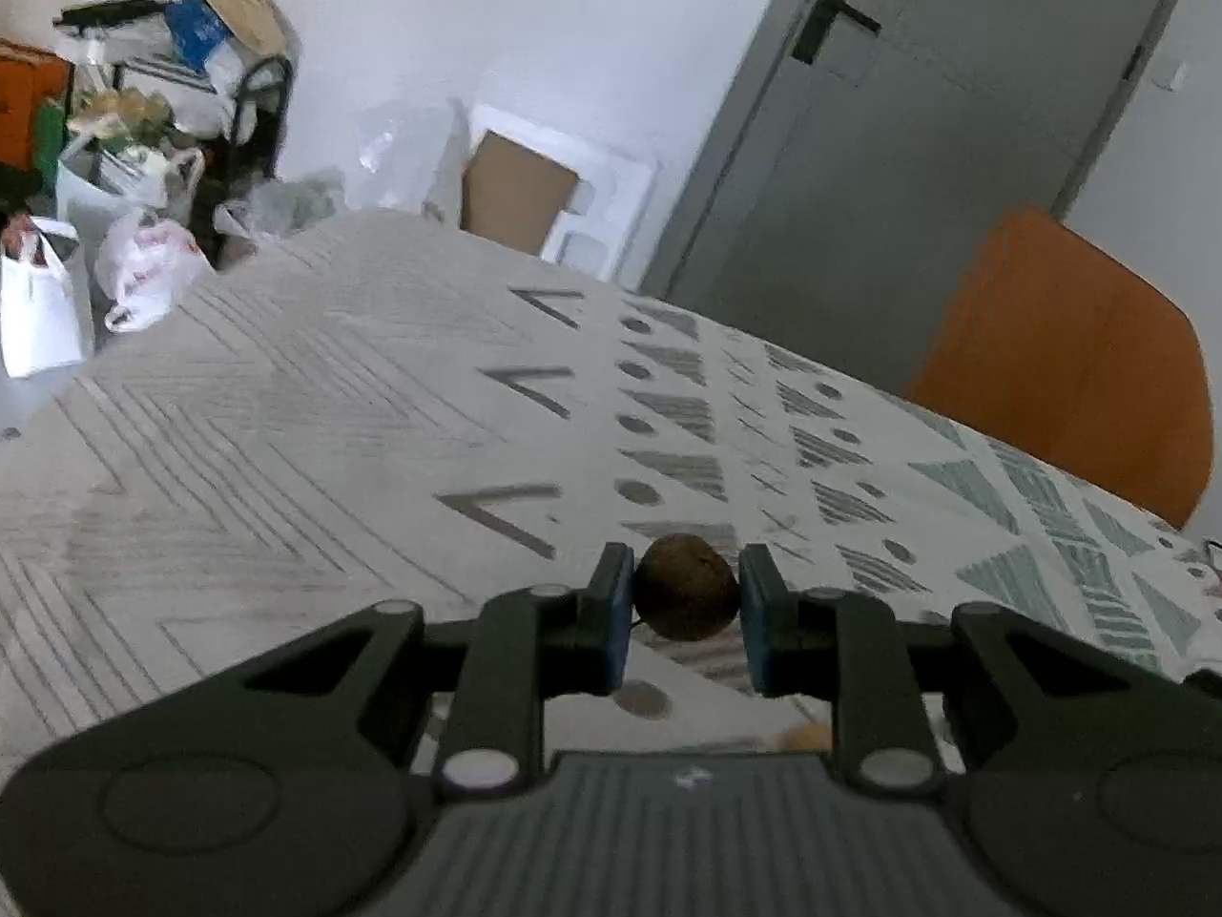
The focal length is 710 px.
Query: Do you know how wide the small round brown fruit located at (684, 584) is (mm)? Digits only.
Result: 21
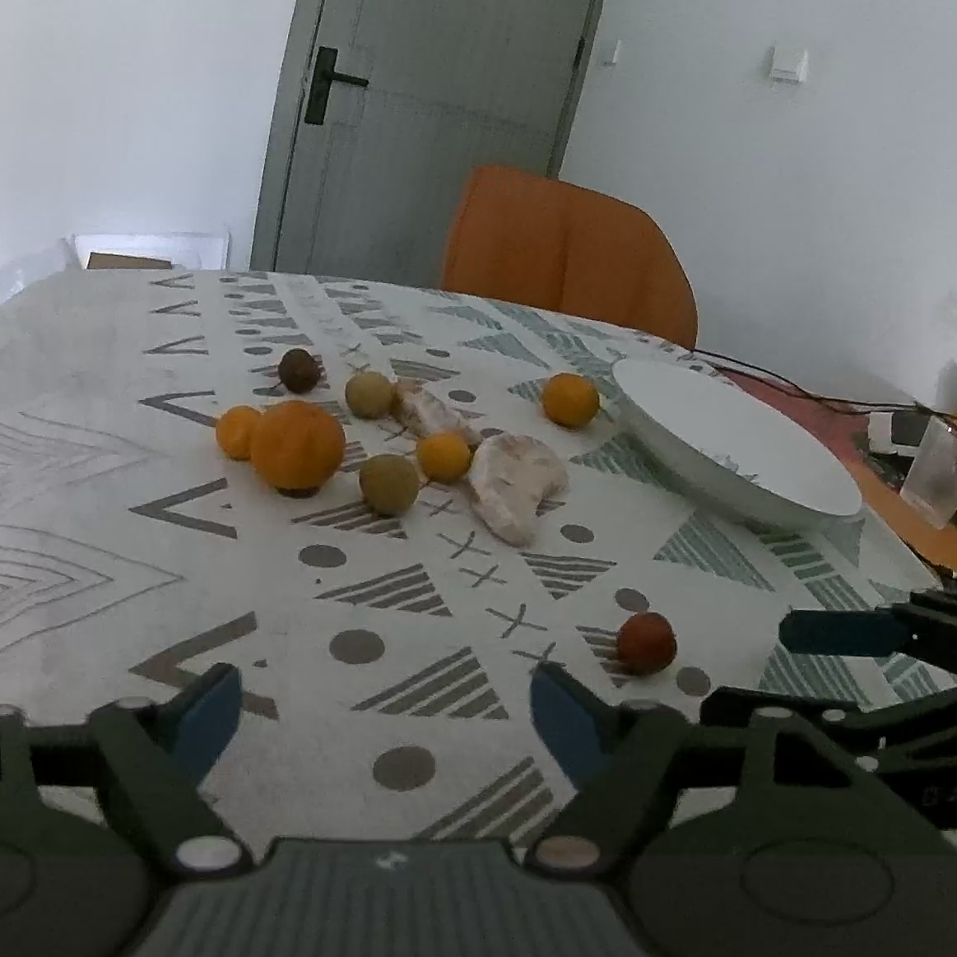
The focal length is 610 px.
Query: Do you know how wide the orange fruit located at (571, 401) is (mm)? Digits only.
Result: 40
